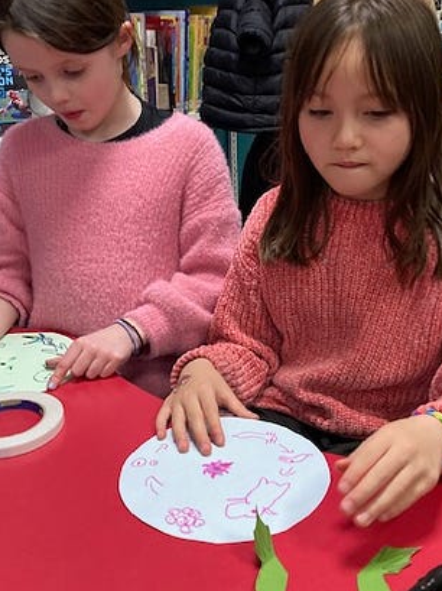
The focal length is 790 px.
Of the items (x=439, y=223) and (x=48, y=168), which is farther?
(x=48, y=168)

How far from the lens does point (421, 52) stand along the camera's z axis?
80 cm

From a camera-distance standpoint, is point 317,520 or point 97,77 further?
point 97,77

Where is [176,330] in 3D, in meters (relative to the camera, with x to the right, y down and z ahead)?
(-0.06, 0.05, 1.05)

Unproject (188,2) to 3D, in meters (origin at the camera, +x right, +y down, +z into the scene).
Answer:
(-0.11, -1.00, 2.72)

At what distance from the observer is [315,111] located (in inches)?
32.1

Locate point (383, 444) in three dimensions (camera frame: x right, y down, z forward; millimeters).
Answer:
(134, 122, 644)

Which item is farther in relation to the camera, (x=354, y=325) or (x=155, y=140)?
(x=155, y=140)

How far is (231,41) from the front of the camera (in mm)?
2037

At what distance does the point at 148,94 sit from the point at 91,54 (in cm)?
136

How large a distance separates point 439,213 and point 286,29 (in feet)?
4.24

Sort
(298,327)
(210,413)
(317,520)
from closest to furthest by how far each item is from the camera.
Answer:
(317,520), (210,413), (298,327)

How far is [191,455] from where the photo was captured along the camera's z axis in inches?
29.3

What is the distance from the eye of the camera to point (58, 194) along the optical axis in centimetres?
112

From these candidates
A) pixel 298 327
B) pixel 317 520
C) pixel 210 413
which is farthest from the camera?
pixel 298 327

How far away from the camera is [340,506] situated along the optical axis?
2.10 ft

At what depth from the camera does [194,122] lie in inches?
45.9

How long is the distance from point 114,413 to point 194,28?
1.88 meters

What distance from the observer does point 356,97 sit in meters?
0.79

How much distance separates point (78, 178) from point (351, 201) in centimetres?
41

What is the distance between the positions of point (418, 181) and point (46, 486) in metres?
0.49

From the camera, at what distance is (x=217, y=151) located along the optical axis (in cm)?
114

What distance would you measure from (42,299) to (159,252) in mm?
181
